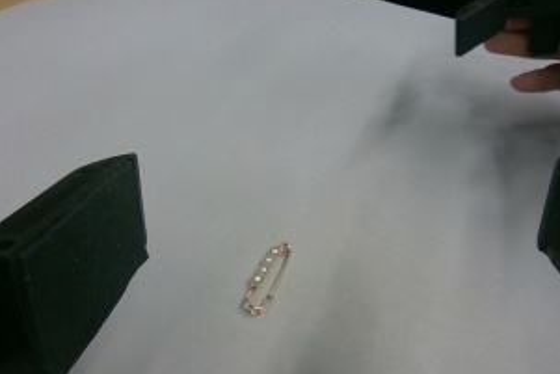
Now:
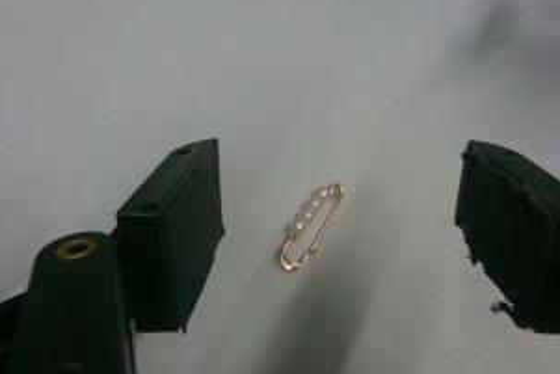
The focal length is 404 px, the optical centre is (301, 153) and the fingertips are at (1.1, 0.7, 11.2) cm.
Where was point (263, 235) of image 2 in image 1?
[229, 290]
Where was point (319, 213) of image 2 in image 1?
[273, 267]
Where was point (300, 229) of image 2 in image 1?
[258, 281]
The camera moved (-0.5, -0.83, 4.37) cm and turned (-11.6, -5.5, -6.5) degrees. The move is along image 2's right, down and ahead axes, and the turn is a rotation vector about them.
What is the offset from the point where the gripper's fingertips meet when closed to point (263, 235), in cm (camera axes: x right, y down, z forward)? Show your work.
Match in image 1: (229, 290)
Lens distortion: small
Without the rotation = (229, 290) rotated by (11.6, 5.5, 6.5) degrees = (261, 196)
Disparity in y = 196 - 235 = -39 px
Pixels from centre = 196 - 153 = 43 px
Depth = (focal length × move down - pixels from centre × move ahead) / disparity = (404 × (-0.83) - 43 × 4.37) / (-39) = (-335.32 - 187.91) / (-39) = -523.23 / (-39) = 13.4 cm
Right of the camera = (x - centre x) × depth / focal length = (263 - 301) × 13.4 / 404 = -1.3 cm
Down from the camera = (y - centre y) × depth / focal length = (235 - 153) × 13.4 / 404 = 2.7 cm
From the fingertips = (right, down, depth) - fingertips = (-1.3, 2.7, 13.4) - (1.1, 0.7, 11.2) = (-2.4, 2.0, 2.2) cm
Is that point where the fingertips would close? no
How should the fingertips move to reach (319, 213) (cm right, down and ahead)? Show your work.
Match in image 1: (273, 267)
Lens distortion: small
Without the rotation = (273, 267) rotated by (11.6, 5.5, 6.5) degrees = (304, 181)
Disparity in y = 181 - 213 = -32 px
Pixels from centre = 181 - 153 = 28 px
Depth = (focal length × move down - pixels from centre × move ahead) / disparity = (404 × (-0.83) - 28 × 4.37) / (-32) = (-335.32 - 122.36) / (-32) = -457.68 / (-32) = 14.3 cm
Right of the camera = (x - centre x) × depth / focal length = (319 - 301) × 14.3 / 404 = 0.6 cm
Down from the camera = (y - centre y) × depth / focal length = (213 - 153) × 14.3 / 404 = 2.1 cm
From the fingertips = (right, down, depth) - fingertips = (0.6, 2.1, 14.3) - (1.1, 0.7, 11.2) = (-0.5, 1.4, 3.1) cm
Is that point where the fingertips would close? no
